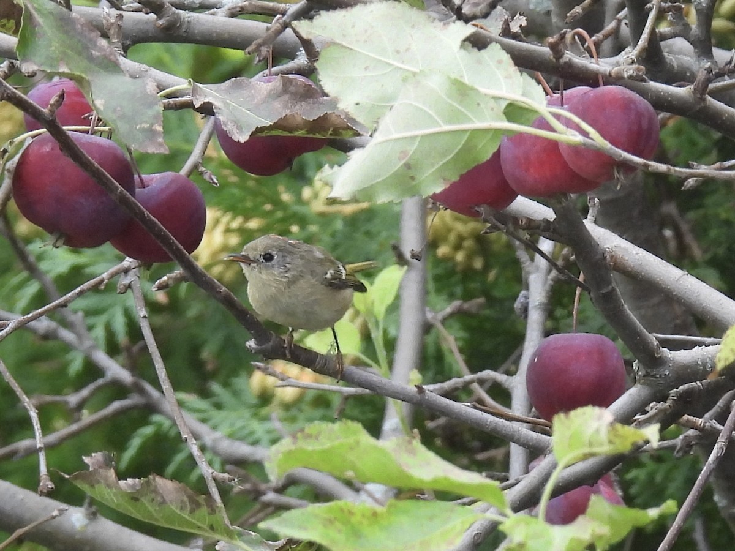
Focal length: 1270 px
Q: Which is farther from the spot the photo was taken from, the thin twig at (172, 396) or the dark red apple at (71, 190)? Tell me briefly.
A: I think the thin twig.
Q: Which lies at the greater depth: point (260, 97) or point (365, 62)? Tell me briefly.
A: Point (260, 97).
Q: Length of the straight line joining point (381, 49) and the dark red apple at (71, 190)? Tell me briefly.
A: It comes to 0.148 meters.
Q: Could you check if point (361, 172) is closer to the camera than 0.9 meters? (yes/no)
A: yes
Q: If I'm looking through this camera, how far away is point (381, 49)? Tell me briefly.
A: It's 0.480 meters away.
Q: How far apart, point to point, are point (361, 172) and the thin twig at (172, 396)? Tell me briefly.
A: About 0.247 meters apart.
